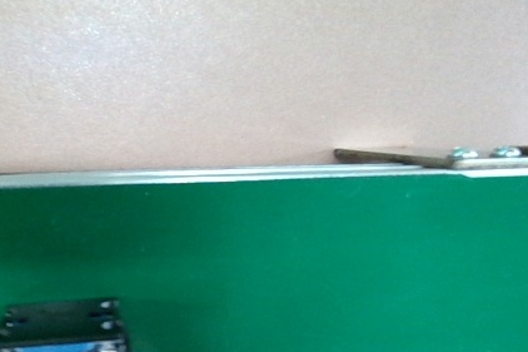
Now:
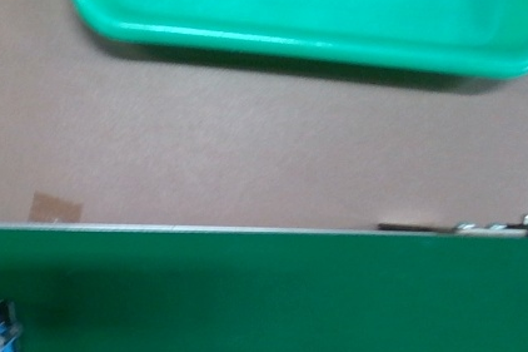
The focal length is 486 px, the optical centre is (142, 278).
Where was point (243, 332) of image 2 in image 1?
[140, 337]
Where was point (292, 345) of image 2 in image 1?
[214, 349]
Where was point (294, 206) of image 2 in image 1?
[219, 128]
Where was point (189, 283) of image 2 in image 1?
[47, 270]
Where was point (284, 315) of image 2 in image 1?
[201, 307]
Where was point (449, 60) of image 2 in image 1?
out of view
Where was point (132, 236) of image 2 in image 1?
out of view
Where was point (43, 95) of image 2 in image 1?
out of view
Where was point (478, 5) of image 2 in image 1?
out of view
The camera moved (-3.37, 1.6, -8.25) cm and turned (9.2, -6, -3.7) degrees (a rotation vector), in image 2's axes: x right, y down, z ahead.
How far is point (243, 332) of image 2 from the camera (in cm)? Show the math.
Same point in image 1: (140, 337)
Lens distortion: small
With the camera's turn undone = (140, 337) rotated by (-9.2, 6, 3.7) degrees = (185, 420)
Parallax in y = 420 - 332 = 88 px
Pixels from centre = 420 - 278 = 142 px
Depth = (focal length * move down - pixels from centre * move ahead) / parallax = (486 * 1.6 - 142 * (-8.25)) / 88 = (777.6 - (-1171.5)) / 88 = 1949.1 / 88 = 22.1 cm
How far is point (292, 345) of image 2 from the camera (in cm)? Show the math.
Same point in image 1: (214, 349)
Lens distortion: small
With the camera's turn undone = (214, 349) rotated by (-9.2, 6, 3.7) degrees = (263, 440)
Parallax in y = 440 - 345 = 95 px
Pixels from centre = 440 - 278 = 162 px
Depth = (focal length * move down - pixels from centre * move ahead) / parallax = (486 * 1.6 - 162 * (-8.25)) / 95 = (777.6 - (-1336.5)) / 95 = 2114.1 / 95 = 22.3 cm
